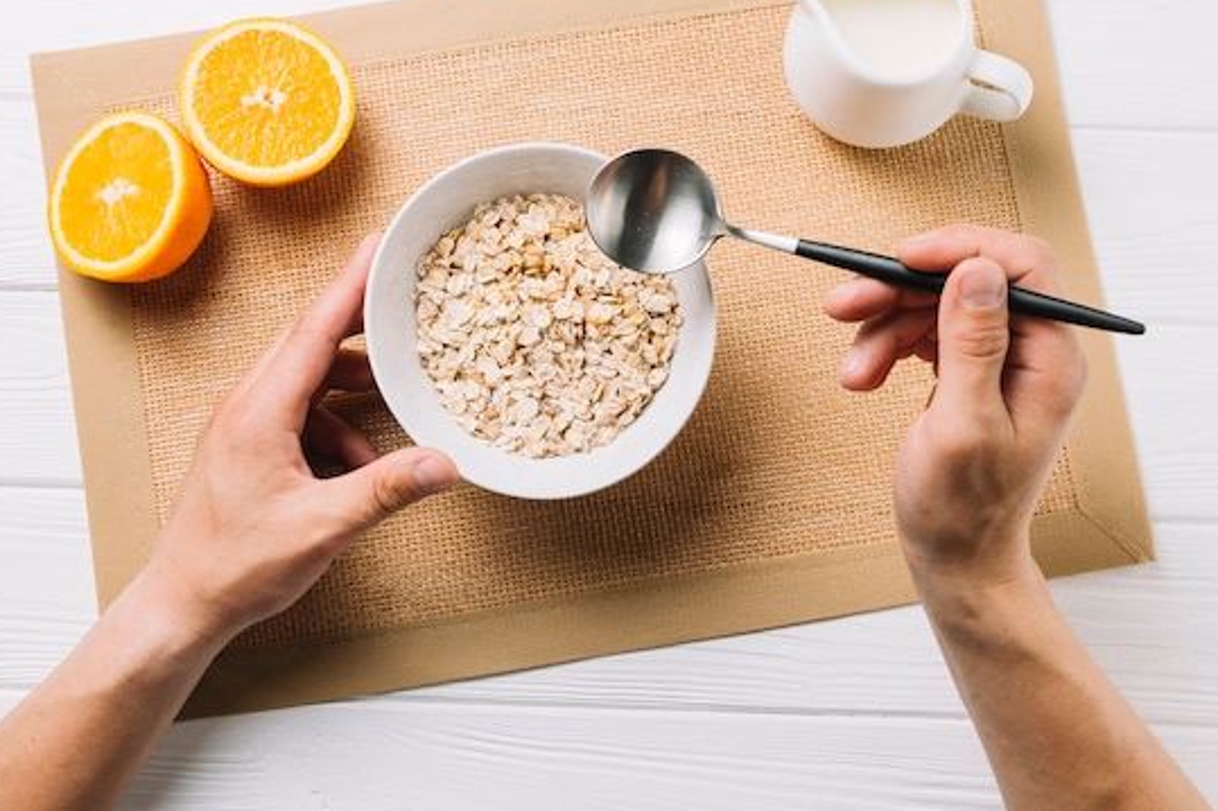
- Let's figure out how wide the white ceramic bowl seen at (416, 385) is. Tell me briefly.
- The white ceramic bowl seen at (416, 385) measures 14.1 centimetres across.
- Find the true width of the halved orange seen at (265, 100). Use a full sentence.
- For the halved orange seen at (265, 100), the width is 7.5 centimetres.
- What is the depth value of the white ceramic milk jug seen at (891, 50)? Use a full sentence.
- The white ceramic milk jug seen at (891, 50) appears at a camera distance of 72.1 centimetres.
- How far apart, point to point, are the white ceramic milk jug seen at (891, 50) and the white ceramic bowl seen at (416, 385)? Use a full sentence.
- The distance from the white ceramic milk jug seen at (891, 50) to the white ceramic bowl seen at (416, 385) is 23.9 centimetres.
